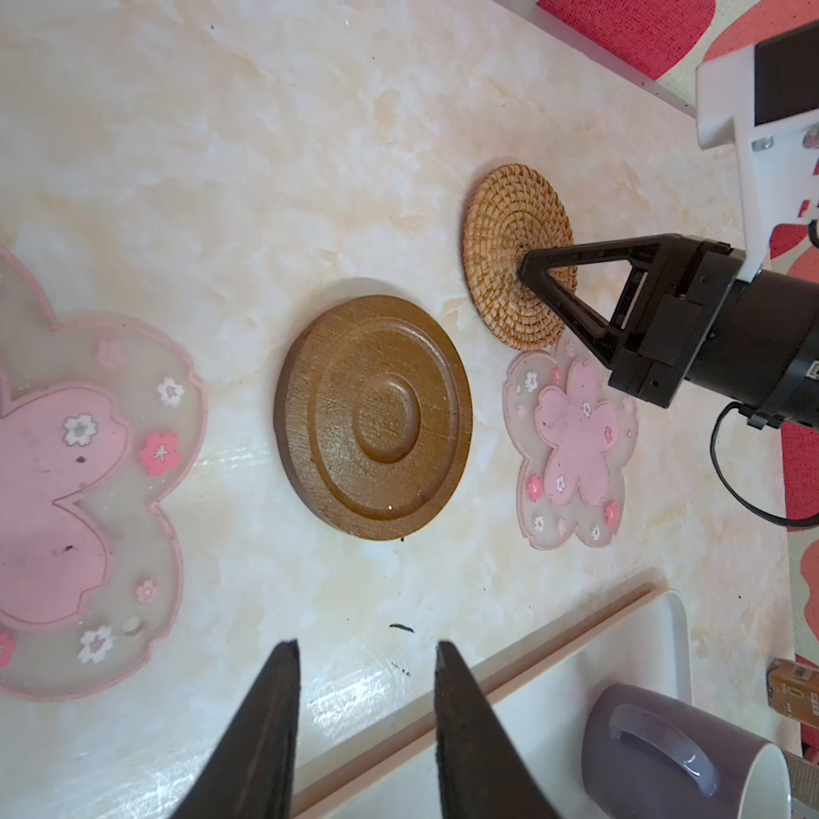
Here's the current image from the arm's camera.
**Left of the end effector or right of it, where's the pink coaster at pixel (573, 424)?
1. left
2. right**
2

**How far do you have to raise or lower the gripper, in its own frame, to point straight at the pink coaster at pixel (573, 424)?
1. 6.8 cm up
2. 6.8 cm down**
2

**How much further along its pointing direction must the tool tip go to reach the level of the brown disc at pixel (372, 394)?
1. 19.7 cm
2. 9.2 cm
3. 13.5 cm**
3

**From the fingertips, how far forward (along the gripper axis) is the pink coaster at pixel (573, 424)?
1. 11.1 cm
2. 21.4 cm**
2

